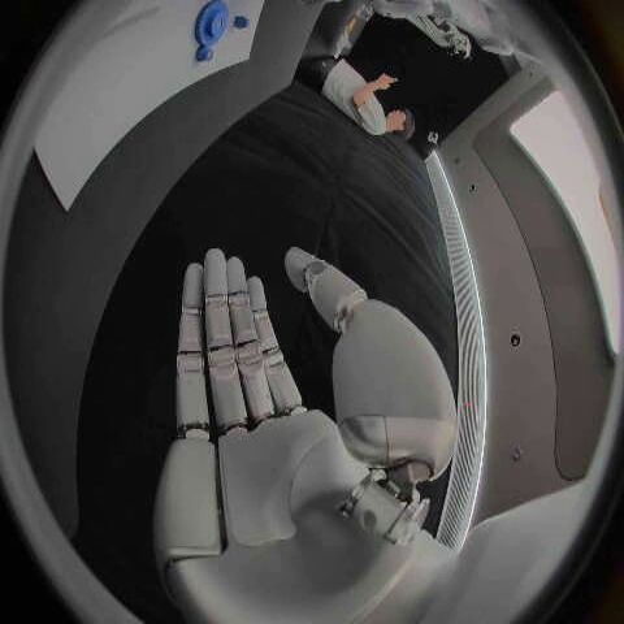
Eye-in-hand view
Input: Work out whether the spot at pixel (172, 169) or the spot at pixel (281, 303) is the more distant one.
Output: the spot at pixel (281, 303)
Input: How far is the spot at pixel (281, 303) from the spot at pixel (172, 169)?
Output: 15.3 inches
